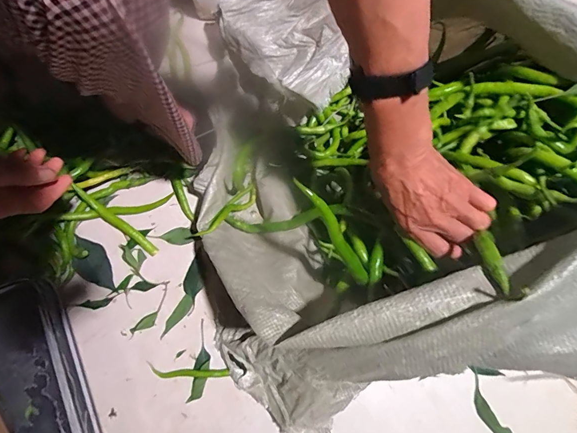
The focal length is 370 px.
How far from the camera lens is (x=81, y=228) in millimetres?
542

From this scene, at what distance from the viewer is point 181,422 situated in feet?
1.67

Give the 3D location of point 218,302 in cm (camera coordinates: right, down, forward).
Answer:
(-10.3, 12.1, 53.5)

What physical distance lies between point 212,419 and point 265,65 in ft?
1.68

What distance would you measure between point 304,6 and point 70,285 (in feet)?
1.78

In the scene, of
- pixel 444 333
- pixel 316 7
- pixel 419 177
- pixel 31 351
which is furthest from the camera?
pixel 316 7

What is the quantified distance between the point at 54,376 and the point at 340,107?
55.1 cm

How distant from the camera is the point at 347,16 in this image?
11.40 inches

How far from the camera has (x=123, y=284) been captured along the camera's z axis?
534 mm

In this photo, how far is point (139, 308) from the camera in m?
0.53

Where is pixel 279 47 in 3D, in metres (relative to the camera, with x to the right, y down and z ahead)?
(-0.016, -0.264, 0.545)

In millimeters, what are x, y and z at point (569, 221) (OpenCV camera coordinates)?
(276, 2, 392)

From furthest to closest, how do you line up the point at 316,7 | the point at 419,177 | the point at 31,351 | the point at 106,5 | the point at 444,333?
1. the point at 316,7
2. the point at 31,351
3. the point at 419,177
4. the point at 444,333
5. the point at 106,5

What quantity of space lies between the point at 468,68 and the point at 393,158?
30.6cm

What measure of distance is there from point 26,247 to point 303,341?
43.0 centimetres

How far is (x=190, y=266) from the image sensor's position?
55.1 centimetres

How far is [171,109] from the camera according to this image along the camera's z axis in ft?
1.03

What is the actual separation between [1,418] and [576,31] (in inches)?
28.71

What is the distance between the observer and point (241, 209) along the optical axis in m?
0.56

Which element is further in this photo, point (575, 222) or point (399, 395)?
point (399, 395)

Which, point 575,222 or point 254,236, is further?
point 254,236

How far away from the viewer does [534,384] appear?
0.56 m

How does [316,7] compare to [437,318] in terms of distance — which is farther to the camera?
[316,7]
